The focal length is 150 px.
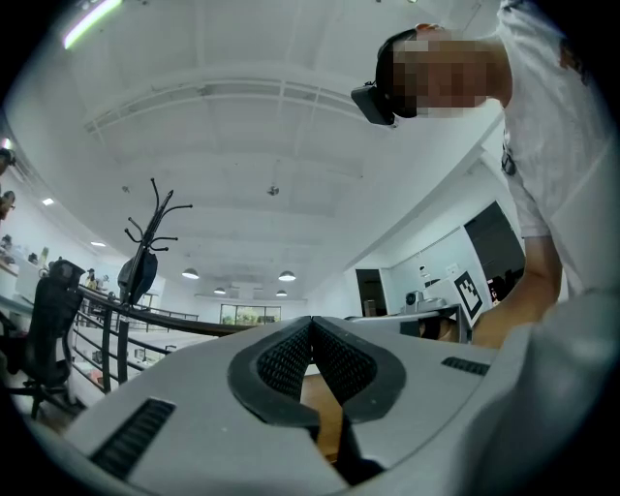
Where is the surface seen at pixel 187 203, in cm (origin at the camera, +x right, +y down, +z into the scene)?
(-352.2, -129.9, 337.7)

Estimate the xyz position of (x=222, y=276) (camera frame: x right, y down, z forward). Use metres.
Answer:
(-4.509, 1.412, 6.788)

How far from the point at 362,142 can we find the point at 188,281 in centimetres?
873.7

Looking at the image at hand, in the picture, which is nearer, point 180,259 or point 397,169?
point 397,169

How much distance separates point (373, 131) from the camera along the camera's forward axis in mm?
2304

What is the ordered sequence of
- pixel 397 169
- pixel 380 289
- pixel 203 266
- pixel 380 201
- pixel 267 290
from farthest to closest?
pixel 267 290 → pixel 203 266 → pixel 380 289 → pixel 380 201 → pixel 397 169

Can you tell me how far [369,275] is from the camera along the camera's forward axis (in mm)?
4912

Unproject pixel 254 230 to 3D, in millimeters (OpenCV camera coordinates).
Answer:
(-1881, -640, 4712)

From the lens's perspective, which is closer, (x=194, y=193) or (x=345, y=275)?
(x=194, y=193)

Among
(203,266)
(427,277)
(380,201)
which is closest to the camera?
(380,201)

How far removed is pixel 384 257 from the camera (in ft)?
16.692

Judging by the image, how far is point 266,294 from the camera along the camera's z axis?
7.639 metres

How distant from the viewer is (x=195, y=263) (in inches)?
221.11

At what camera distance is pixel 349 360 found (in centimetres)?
7.1

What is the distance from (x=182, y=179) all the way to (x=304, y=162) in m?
3.034

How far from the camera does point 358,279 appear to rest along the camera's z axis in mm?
4753

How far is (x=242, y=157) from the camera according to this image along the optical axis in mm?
2632

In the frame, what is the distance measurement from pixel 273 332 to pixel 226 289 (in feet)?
27.822

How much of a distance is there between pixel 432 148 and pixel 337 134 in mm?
1718

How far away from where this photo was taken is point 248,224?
4.426 m

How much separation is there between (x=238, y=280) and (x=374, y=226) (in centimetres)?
716.8

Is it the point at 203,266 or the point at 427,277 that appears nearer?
the point at 427,277

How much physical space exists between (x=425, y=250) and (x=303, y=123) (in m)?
4.659
